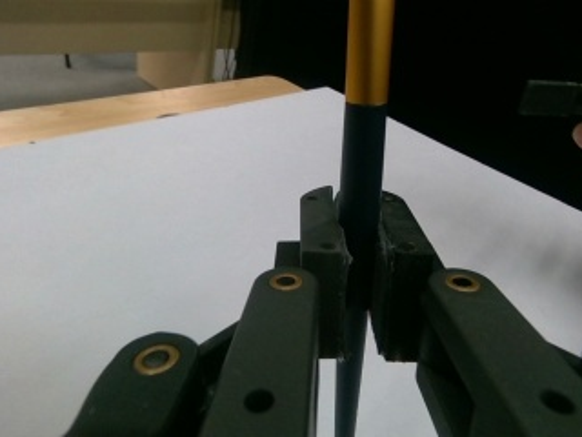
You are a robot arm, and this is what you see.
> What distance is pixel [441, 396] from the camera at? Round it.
7 cm
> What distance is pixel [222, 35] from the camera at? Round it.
182 cm
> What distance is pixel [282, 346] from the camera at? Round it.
6 cm
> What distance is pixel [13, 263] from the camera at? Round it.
22 cm
